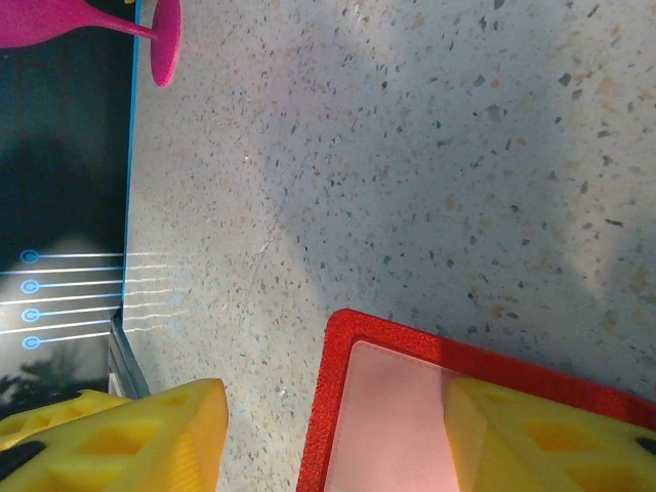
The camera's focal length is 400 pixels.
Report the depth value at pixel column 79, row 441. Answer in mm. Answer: About 65 mm.
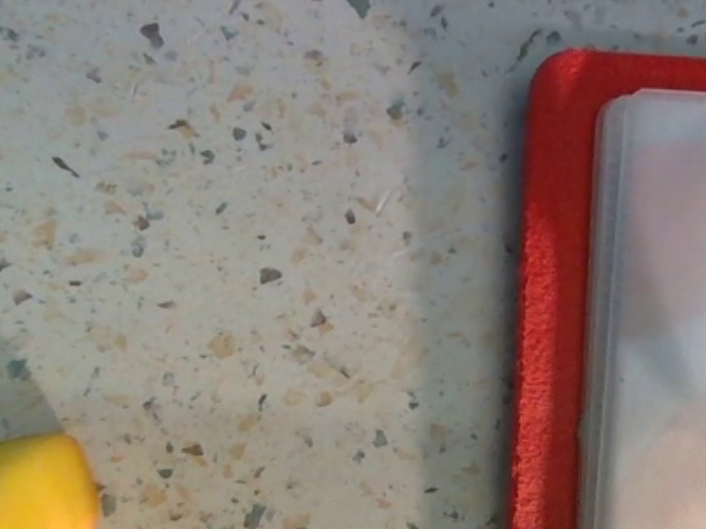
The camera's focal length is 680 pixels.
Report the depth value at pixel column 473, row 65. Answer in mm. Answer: About 94 mm.
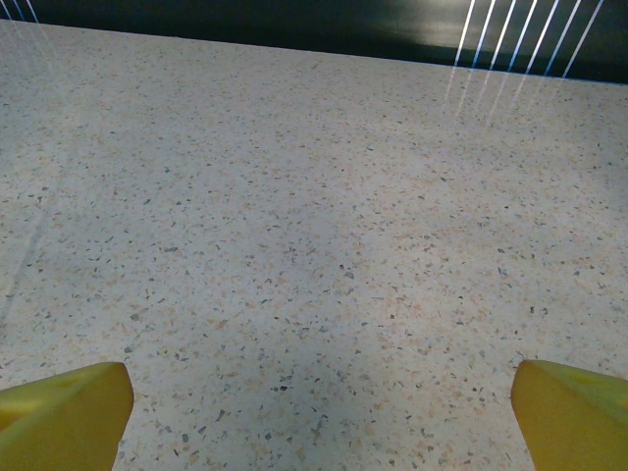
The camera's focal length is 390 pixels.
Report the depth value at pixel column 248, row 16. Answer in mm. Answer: About 418 mm.
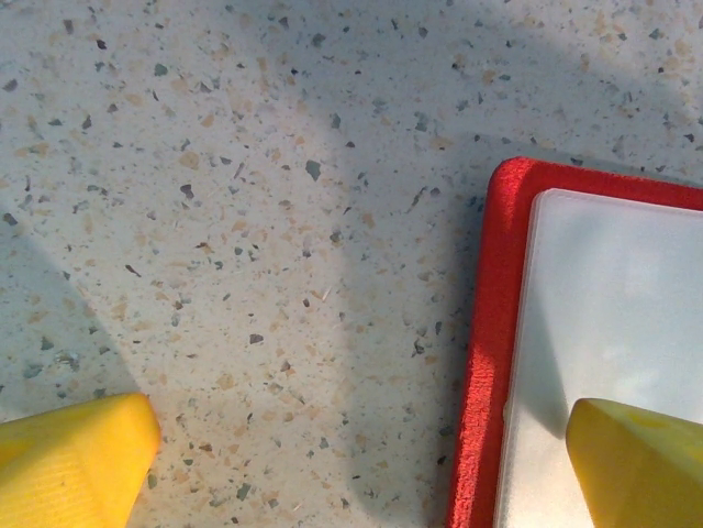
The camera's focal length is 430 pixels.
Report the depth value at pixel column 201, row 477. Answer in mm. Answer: About 95 mm.
